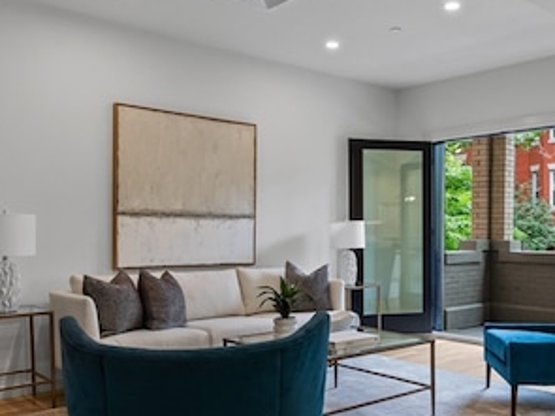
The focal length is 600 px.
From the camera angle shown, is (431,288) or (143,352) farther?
(431,288)

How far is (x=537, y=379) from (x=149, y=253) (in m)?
3.06

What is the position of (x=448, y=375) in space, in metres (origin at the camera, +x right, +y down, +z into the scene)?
(1.35, 1.32, 4.54)

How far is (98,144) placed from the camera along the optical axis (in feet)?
15.8

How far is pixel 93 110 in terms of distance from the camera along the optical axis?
4799mm

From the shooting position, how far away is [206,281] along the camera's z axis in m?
4.94

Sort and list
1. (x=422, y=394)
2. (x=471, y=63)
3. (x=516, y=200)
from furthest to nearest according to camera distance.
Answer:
1. (x=516, y=200)
2. (x=471, y=63)
3. (x=422, y=394)

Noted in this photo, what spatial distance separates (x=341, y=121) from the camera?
6.33 metres

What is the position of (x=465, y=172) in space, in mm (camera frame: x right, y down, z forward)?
(3051, -574, 9451)

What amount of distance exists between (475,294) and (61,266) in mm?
4888

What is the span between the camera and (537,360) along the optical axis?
352cm

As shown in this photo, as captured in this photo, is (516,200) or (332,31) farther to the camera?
(516,200)

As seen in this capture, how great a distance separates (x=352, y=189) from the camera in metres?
6.31

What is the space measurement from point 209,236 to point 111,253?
834mm

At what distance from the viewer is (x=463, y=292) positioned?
7.13 meters

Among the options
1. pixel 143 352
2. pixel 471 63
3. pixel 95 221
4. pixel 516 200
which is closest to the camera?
pixel 143 352

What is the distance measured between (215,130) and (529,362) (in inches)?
126

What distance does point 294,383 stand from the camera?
1637mm

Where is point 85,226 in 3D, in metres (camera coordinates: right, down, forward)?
(-1.41, 0.15, 4.73)

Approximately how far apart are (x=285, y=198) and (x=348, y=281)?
3.42 ft

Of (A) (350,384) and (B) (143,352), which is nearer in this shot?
(B) (143,352)

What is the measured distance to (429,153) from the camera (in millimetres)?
6413

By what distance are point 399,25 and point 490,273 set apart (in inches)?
158
